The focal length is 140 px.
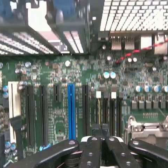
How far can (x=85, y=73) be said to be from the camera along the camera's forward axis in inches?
8.09

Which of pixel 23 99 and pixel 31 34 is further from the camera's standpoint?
pixel 23 99

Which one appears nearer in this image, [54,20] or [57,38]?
[54,20]

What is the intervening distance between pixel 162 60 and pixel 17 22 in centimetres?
18.5

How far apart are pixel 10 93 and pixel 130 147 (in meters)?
0.17

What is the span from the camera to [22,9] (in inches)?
3.78

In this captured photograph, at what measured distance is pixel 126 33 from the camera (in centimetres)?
17.0

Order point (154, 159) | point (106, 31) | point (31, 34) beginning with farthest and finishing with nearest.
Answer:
point (106, 31)
point (31, 34)
point (154, 159)

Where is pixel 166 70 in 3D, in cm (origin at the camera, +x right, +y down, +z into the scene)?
(12.4, -2.0, 19.8)

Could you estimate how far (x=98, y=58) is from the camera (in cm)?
20.4

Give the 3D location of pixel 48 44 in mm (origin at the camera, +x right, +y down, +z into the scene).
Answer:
(-38, -42, 148)

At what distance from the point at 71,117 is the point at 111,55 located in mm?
109

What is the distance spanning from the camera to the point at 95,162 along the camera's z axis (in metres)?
0.07

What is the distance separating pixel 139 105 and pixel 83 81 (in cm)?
8.9

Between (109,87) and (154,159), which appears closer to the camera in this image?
(154,159)

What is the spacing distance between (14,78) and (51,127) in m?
0.09

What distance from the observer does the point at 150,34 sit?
6.64 inches

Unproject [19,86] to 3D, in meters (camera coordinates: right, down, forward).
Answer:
(-0.093, 0.003, 0.204)

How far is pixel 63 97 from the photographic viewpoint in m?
0.21

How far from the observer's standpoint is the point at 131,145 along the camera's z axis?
0.312 ft

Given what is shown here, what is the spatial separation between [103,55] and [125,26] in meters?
0.06

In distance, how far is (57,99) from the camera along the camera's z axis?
20.2 cm

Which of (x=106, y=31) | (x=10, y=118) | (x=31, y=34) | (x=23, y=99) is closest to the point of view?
(x=31, y=34)
